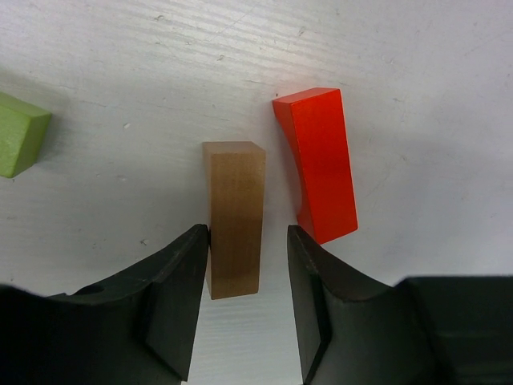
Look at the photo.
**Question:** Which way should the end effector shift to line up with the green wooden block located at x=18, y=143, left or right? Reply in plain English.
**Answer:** Left, as far as I can tell.

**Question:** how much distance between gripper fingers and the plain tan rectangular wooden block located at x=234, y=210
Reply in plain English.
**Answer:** Looks like 1.9 centimeters.

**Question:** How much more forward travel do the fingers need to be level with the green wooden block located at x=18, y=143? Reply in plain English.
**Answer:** It's 0.8 centimeters.

